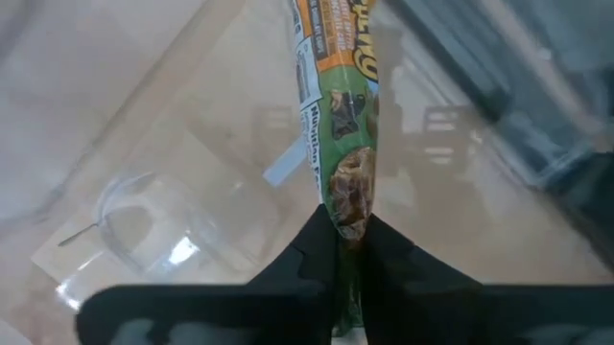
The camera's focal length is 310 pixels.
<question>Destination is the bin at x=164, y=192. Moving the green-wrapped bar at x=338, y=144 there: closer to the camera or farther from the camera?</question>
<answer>farther</answer>
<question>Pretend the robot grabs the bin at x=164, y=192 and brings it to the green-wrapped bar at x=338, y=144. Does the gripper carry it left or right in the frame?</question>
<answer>right</answer>
